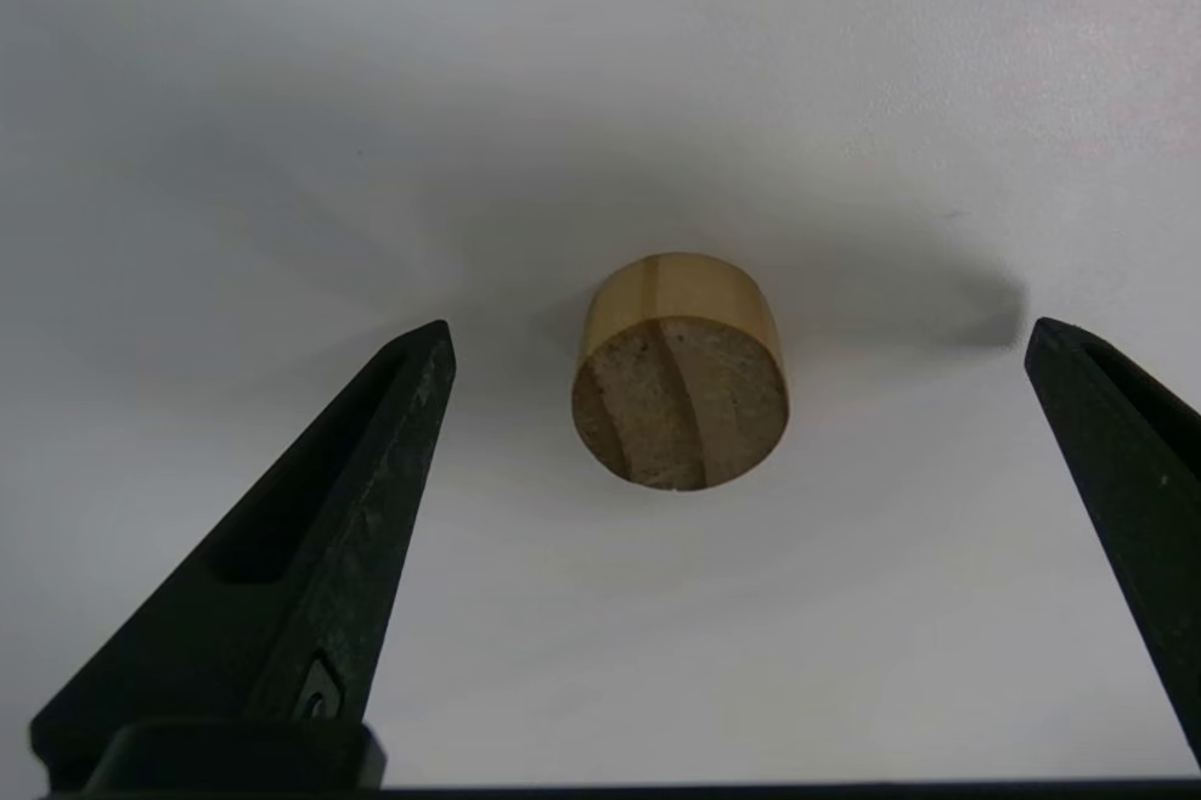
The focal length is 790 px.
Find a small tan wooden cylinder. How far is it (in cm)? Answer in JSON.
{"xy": [677, 384], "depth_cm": 11.3}
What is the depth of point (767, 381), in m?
0.113
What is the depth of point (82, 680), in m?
0.064
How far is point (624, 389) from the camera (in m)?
0.114
